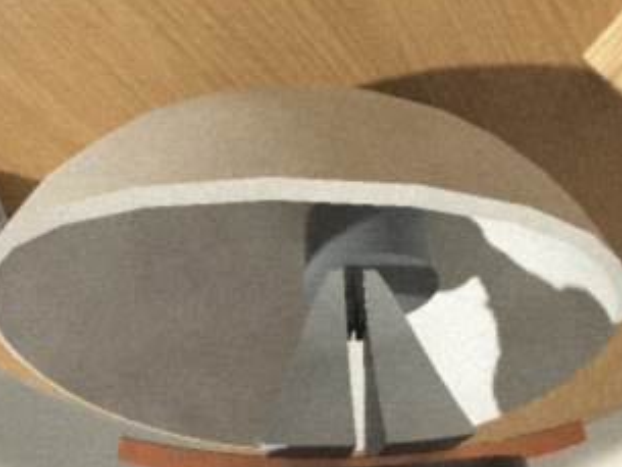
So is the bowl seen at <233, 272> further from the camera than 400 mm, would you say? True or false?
false
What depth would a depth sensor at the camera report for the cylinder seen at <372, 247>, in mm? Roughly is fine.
around 109 mm
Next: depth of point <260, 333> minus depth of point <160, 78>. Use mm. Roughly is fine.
around 74 mm
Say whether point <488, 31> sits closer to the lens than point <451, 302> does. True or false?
true
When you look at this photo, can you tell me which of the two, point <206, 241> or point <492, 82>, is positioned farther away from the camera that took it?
point <206, 241>
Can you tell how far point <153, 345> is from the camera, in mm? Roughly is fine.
around 151 mm
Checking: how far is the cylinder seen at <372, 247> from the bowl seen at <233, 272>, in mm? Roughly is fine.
around 75 mm
